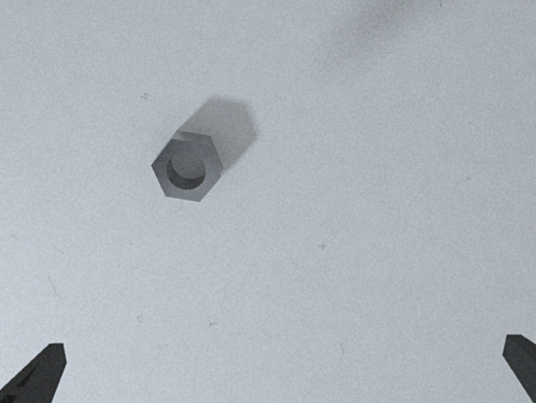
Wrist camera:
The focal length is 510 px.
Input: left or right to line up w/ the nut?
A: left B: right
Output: A
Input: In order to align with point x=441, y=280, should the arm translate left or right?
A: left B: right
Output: B
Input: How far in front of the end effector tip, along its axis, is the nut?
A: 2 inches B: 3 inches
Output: A
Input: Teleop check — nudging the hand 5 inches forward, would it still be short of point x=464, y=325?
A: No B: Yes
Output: A
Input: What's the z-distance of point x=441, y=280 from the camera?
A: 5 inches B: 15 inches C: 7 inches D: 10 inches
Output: C
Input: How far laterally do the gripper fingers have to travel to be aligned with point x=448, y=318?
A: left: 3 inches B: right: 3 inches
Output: B
